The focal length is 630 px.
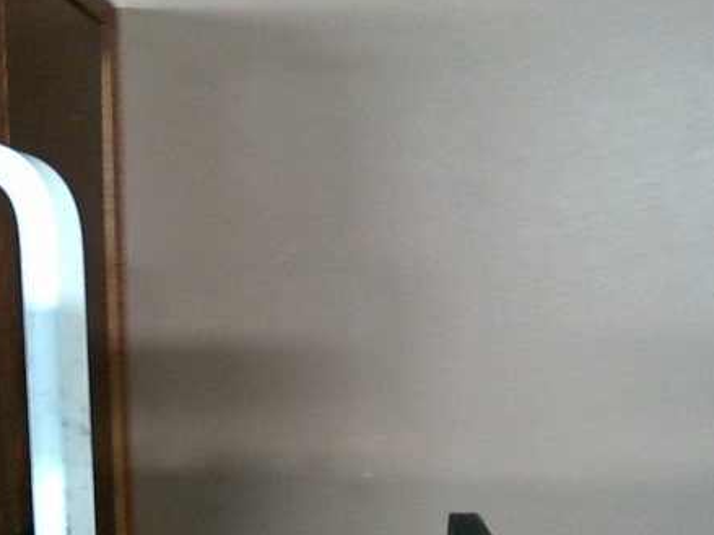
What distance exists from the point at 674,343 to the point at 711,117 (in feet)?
0.29

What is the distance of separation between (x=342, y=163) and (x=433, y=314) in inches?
2.92

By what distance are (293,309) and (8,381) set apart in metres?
0.14

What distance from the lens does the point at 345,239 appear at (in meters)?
0.27

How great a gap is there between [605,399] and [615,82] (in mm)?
125

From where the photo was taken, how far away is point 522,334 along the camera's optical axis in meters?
0.26

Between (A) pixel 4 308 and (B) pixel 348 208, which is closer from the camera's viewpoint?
(A) pixel 4 308

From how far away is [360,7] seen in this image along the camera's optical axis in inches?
10.67

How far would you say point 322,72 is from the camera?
0.892ft

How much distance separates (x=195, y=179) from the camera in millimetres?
276

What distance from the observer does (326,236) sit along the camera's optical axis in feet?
0.89

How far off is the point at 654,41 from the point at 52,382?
25.1 cm

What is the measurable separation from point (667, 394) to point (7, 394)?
23.6 cm

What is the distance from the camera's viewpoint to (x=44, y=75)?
218 mm

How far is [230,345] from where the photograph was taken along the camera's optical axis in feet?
0.90

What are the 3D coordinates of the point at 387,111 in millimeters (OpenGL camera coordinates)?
(12, 65, -269)

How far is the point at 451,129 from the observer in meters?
0.27

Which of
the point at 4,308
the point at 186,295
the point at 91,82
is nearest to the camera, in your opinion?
the point at 4,308

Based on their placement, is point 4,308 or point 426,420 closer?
point 4,308

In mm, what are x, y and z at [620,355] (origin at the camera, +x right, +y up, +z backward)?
(104, -35, -258)

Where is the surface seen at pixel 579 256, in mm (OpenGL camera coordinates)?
(88, 4, -261)

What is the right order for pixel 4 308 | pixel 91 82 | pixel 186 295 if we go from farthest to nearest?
1. pixel 186 295
2. pixel 91 82
3. pixel 4 308
